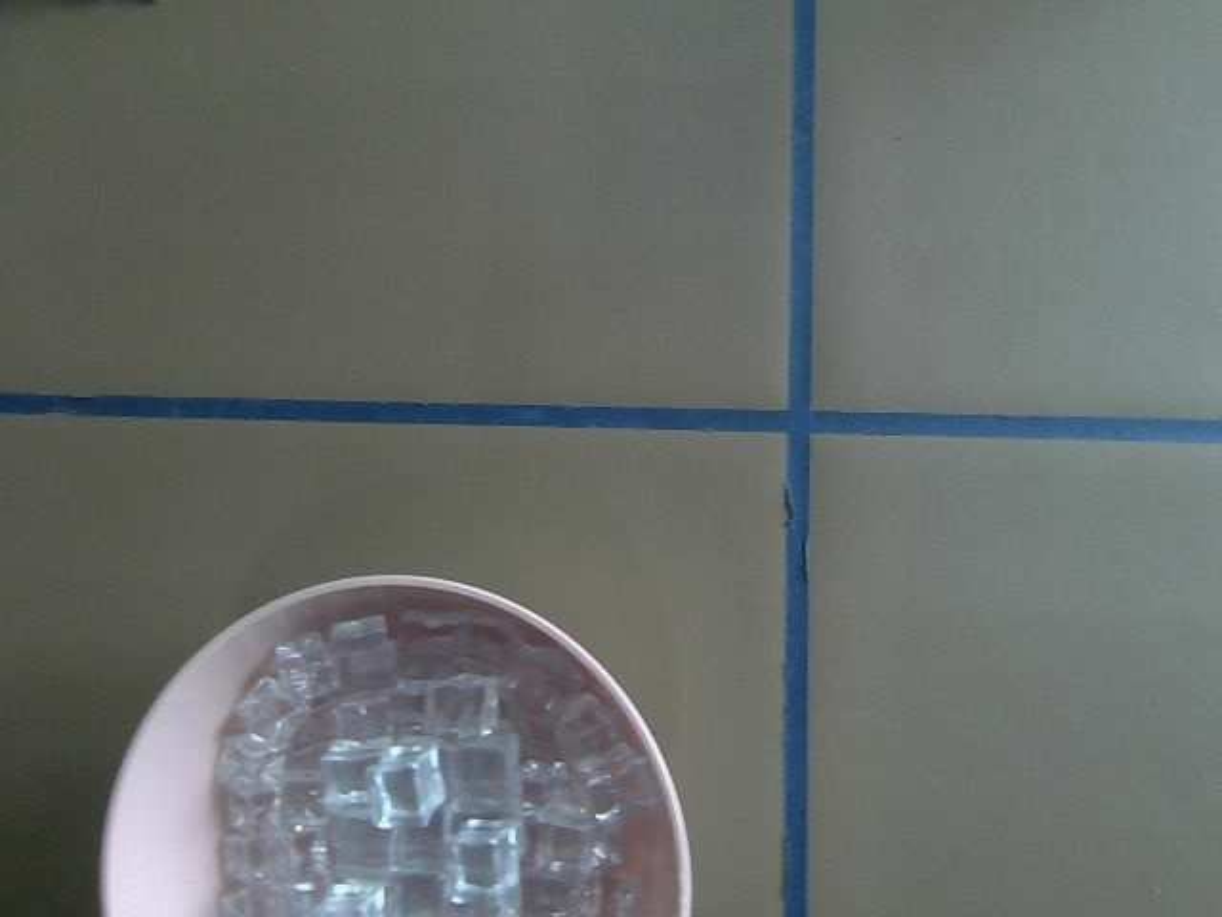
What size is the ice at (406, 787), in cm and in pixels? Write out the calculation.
Physical size ≈ 2.9 cm
Edges: (404, 744), (408, 823)
Size in the image = √((408 − 404)² + (823 − 744)²) = 79 px
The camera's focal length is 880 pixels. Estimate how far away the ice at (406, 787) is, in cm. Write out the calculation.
Depth = focal length × physical size / size in the image = 880 × 2.9 / 79 = 32.3 cm
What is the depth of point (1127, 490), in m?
0.391
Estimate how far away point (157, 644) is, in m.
0.411
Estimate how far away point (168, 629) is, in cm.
41.1
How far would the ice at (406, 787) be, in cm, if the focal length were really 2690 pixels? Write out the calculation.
Depth = focal length × physical size / size in the image = 2690 × 2.9 / 79 = 98.7 cm
